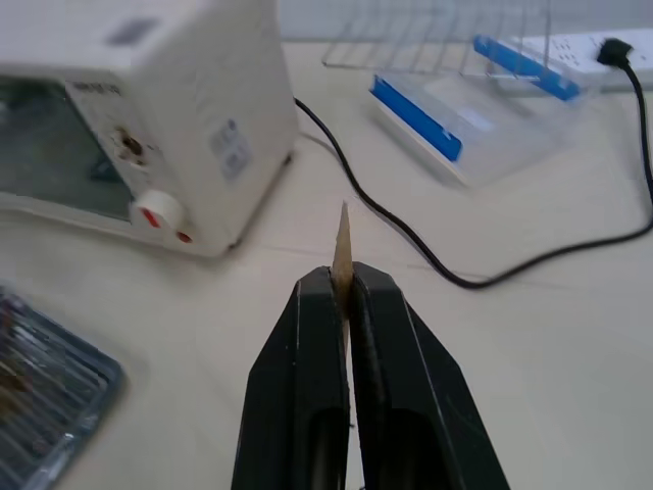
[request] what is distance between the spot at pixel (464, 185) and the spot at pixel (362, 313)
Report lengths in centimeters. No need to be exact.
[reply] 32 cm
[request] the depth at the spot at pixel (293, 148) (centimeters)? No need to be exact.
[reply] 43 cm
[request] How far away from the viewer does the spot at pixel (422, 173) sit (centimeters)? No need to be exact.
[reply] 38 cm
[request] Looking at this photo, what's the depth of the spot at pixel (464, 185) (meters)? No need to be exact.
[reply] 0.36 m
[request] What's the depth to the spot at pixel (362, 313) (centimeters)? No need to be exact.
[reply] 8 cm
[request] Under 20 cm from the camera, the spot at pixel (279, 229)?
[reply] no
